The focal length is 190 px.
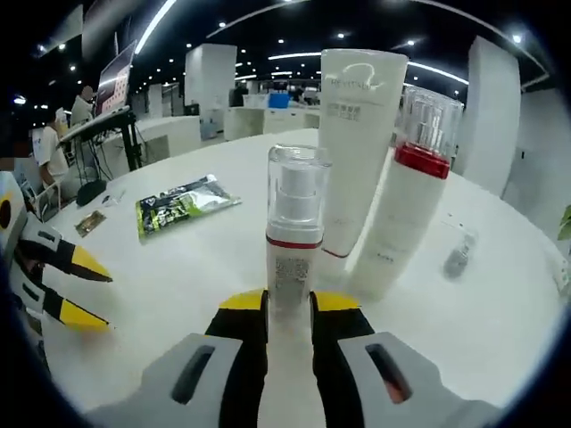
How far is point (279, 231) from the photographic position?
8.3 centimetres

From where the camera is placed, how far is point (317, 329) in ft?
0.245

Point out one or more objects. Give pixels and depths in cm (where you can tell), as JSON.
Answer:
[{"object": "pump bottle", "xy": [296, 233], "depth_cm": 8.2}, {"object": "white bench", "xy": [500, 330]}, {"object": "tall white tube", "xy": [359, 153], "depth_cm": 10.9}, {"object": "red-collared bottle", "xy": [403, 207], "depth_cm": 10.1}]

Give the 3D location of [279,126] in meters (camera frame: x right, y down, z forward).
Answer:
(-0.142, -1.303, 2.731)

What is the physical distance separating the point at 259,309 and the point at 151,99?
5.826m

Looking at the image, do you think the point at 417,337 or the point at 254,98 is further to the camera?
the point at 254,98

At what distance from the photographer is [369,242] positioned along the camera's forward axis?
13.1 cm

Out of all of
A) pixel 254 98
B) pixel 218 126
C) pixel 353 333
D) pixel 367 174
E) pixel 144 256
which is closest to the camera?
pixel 353 333

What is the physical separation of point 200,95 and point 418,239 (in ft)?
16.624

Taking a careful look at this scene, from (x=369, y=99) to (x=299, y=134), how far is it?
2.611 ft

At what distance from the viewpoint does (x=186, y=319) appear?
12.6 centimetres

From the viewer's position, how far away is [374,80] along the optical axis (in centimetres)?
8.2

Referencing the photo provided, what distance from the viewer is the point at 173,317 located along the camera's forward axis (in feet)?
0.406

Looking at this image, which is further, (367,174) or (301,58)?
(301,58)

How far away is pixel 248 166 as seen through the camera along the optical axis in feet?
1.394

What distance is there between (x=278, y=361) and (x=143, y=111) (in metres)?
5.801

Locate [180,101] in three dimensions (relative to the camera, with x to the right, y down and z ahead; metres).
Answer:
(-3.023, -3.048, 3.997)

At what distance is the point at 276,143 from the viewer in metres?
0.637
